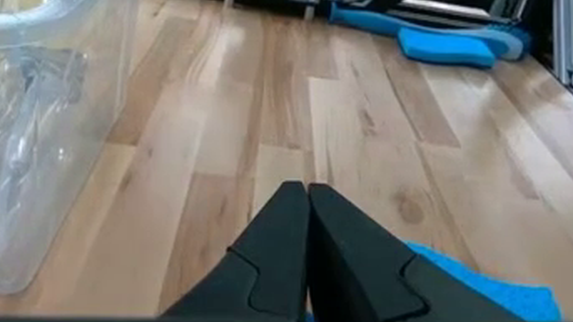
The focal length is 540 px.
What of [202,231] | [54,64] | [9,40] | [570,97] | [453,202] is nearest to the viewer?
[9,40]

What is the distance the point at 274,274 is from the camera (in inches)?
2.71

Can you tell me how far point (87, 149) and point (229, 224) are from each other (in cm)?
10.8

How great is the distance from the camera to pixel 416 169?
0.455 metres

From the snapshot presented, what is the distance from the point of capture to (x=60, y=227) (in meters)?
0.321

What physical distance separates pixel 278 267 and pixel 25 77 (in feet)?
0.612

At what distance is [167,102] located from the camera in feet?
1.560

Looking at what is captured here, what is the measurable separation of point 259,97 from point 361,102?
0.354 ft

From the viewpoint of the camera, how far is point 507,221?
0.415m

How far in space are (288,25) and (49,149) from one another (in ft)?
1.599

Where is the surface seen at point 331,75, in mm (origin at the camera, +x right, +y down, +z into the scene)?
(49, -95, 597)

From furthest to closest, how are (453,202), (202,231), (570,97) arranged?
1. (570,97)
2. (453,202)
3. (202,231)

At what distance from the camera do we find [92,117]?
1.152 ft

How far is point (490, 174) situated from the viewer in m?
0.473

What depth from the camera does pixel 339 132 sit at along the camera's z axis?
485 millimetres

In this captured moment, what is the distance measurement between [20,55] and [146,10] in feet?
1.603

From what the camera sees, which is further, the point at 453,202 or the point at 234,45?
the point at 234,45

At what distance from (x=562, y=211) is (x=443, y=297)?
42.9 centimetres

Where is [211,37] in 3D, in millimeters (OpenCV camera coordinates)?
(-89, -146, 627)

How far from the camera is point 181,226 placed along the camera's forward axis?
341 mm

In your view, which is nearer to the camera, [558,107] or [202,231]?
[202,231]

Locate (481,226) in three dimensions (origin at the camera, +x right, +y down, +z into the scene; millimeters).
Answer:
(141, 47, 402)

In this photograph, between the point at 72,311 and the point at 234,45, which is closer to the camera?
the point at 72,311
